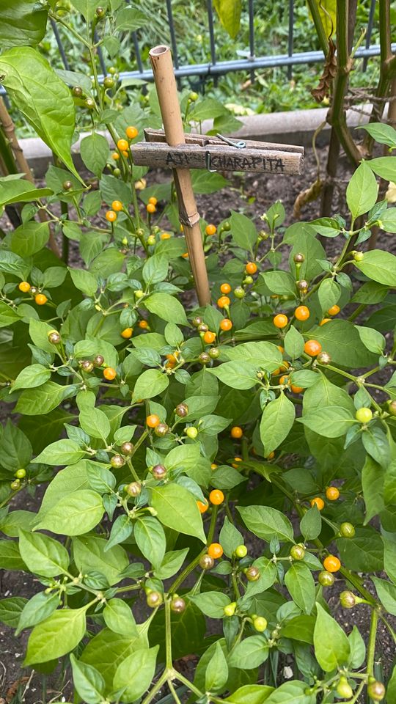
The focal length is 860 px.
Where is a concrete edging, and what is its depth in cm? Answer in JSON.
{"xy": [251, 128], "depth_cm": 73.8}
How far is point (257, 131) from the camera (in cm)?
73.9
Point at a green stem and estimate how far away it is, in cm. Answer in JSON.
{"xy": [168, 633], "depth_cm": 35.5}
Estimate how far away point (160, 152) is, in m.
0.407
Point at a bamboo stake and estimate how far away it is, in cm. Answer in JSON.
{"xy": [180, 175], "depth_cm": 41.9}
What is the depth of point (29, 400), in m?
0.401
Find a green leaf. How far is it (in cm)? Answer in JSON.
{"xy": [329, 642], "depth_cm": 32.8}
